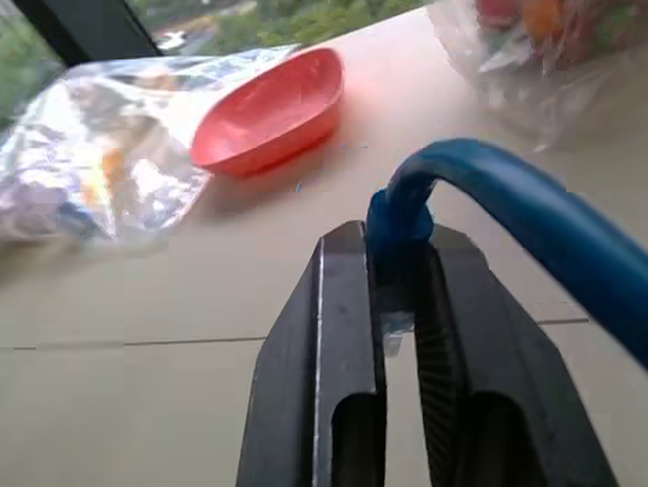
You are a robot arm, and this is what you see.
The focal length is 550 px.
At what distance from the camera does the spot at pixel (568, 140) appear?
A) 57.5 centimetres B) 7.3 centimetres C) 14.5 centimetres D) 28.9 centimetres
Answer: D
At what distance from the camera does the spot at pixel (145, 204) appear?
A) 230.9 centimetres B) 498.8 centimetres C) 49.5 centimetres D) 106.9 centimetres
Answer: C
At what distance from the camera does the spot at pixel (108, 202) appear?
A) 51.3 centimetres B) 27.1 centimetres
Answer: A
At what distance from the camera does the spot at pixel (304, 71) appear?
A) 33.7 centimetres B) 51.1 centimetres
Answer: B
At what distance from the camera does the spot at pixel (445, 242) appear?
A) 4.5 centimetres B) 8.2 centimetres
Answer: B
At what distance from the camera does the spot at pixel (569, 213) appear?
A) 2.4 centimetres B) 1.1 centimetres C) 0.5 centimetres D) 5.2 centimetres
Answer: D
